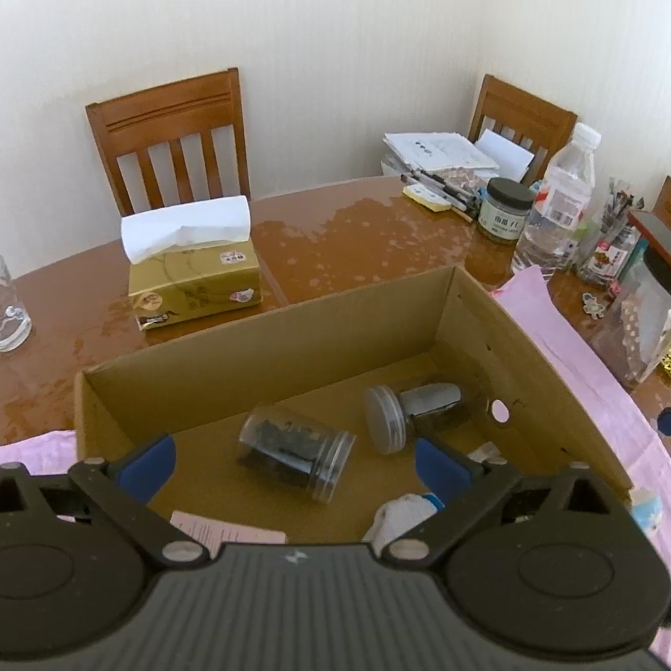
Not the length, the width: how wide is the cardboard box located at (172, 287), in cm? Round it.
That'd be about 7 centimeters.
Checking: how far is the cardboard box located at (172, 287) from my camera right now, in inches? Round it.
Roughly 14 inches from the viewpoint.
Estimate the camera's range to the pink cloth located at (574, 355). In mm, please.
It's 357 millimeters away.
